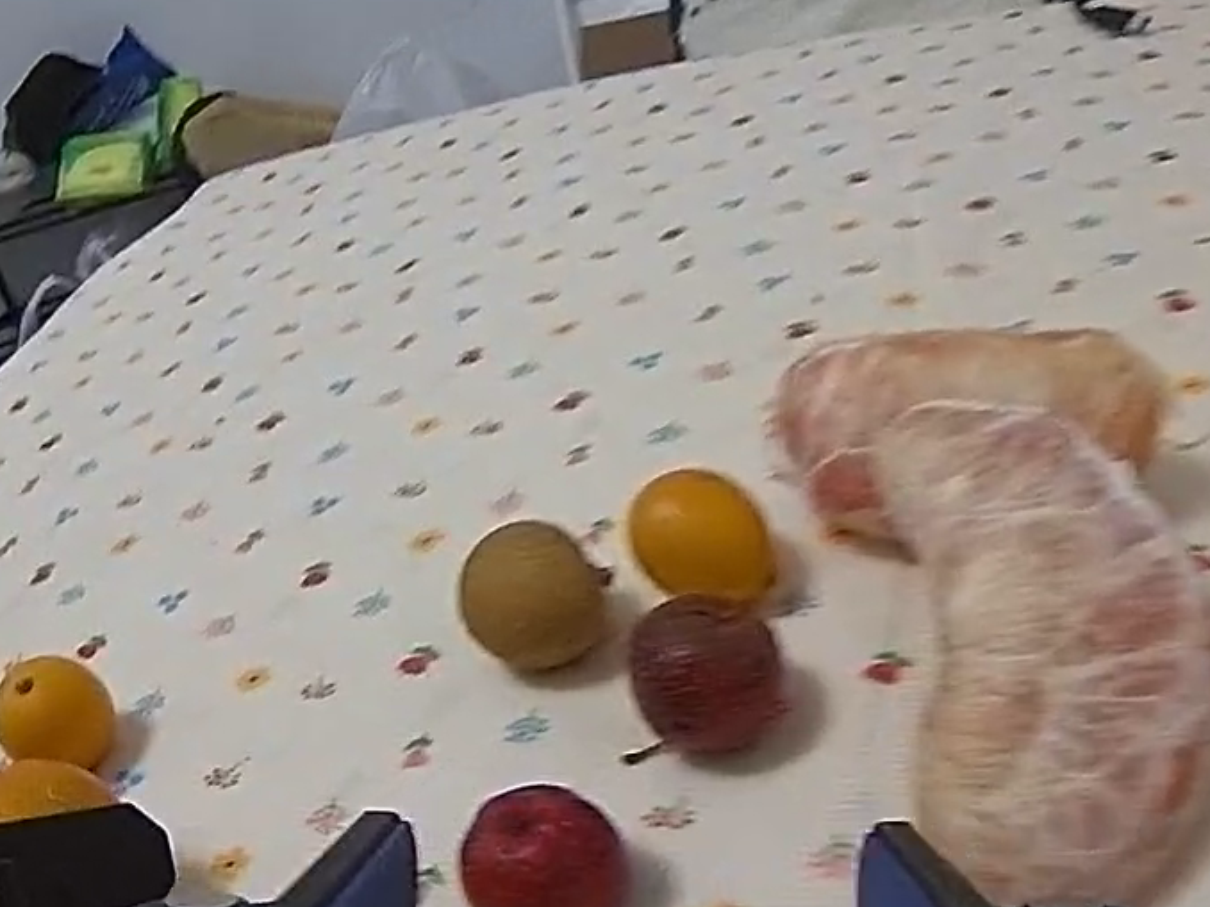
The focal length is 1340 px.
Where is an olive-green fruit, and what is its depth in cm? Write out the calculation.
Position in the image: (529, 597)
Endpoints: (483, 536), (575, 659)
Apparent size = √((575 - 483)² + (659 - 536)²) = 154 px
Physical size ≈ 2.7 cm
Distance from the camera = focal length · physical size / apparent size = 1340 · 2.7 / 154 = 23.5 cm
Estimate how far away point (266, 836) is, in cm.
21.9
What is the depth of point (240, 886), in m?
0.212
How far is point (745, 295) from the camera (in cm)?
32.9
